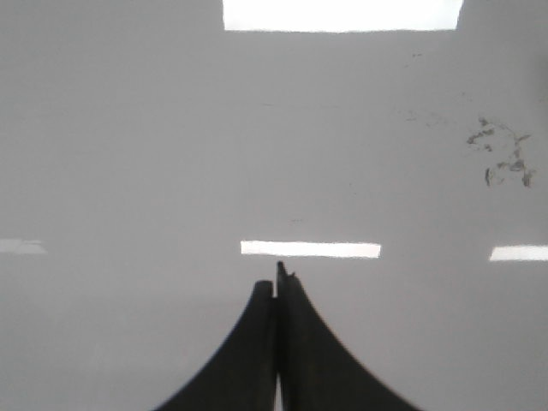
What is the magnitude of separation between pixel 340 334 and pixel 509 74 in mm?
257

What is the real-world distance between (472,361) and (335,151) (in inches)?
7.45

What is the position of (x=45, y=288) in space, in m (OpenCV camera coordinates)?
(-0.176, 0.072, 0.333)

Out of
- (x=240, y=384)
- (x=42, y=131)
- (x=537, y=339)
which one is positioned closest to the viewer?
(x=240, y=384)

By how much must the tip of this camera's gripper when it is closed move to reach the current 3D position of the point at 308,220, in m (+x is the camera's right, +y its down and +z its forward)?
(0.027, -0.012, 0.221)

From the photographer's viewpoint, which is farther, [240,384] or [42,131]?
[42,131]

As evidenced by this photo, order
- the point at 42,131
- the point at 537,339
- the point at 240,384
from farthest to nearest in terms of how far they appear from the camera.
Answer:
the point at 42,131 > the point at 537,339 > the point at 240,384

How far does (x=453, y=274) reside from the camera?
328 mm

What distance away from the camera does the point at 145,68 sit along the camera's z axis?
0.363 m

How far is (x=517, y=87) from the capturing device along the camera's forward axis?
0.355 m

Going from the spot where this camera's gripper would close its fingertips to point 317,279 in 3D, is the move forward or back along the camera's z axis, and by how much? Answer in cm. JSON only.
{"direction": "forward", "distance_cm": 21.3}

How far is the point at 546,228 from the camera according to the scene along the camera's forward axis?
334mm

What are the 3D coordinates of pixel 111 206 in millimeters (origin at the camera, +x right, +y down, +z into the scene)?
(-129, 9, 343)

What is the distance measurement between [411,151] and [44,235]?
0.304 meters

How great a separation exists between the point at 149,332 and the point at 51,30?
27.1 cm

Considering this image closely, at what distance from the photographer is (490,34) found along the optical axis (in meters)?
0.364

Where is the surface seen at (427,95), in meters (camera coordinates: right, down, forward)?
(0.131, -0.084, 0.355)

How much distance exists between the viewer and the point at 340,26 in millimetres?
367

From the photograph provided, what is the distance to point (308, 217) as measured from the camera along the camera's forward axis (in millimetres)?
338

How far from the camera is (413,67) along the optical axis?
0.360 metres

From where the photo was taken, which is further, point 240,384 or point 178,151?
point 178,151

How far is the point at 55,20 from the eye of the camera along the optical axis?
0.372 m

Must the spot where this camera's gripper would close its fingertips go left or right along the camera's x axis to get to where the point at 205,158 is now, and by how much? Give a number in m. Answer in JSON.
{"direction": "left", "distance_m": 0.058}

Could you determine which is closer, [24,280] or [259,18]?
[24,280]

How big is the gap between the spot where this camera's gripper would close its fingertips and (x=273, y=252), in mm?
218

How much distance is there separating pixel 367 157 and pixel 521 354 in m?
0.186

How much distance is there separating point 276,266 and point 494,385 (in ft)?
0.596
